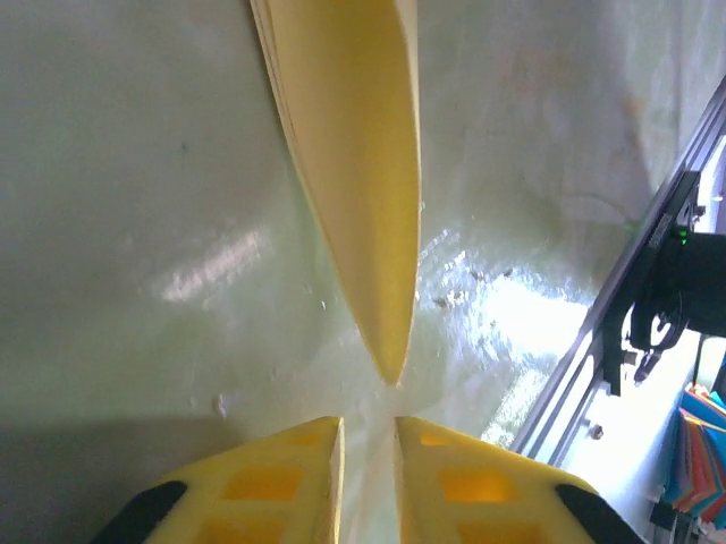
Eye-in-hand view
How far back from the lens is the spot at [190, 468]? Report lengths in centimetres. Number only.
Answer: 7
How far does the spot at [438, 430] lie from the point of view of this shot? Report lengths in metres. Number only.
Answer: 0.08
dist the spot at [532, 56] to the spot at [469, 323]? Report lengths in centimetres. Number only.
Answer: 9
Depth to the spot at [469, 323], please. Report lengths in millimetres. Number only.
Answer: 137
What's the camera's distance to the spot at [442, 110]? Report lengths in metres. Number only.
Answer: 0.11
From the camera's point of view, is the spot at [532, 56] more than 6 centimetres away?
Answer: Yes
